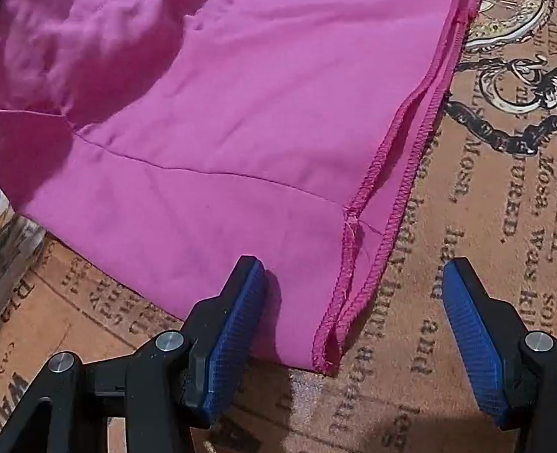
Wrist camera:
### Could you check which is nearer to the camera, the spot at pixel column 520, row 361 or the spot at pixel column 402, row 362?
the spot at pixel column 520, row 361

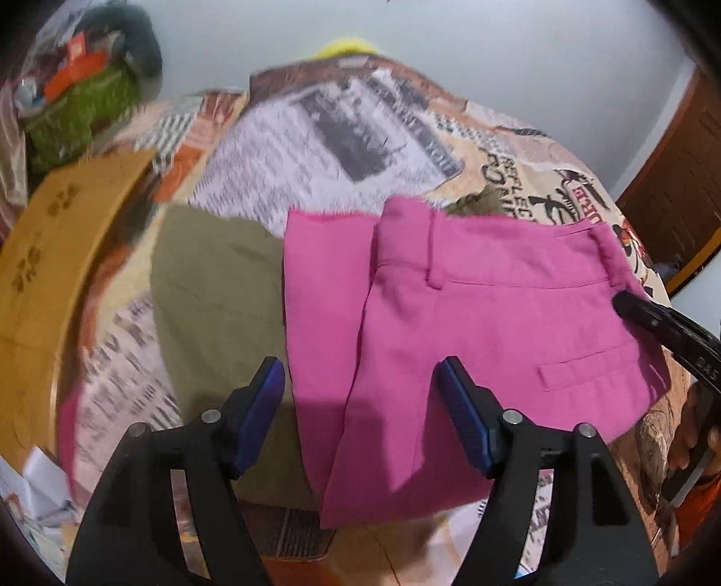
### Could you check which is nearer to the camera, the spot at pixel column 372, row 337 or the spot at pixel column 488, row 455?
the spot at pixel column 488, row 455

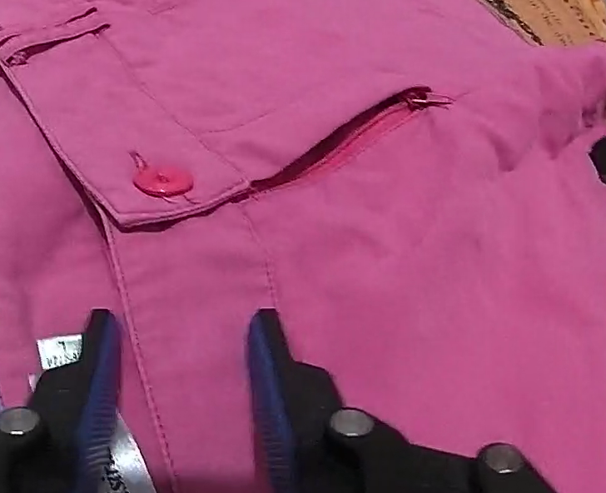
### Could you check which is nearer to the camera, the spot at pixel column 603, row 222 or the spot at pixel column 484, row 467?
the spot at pixel column 484, row 467

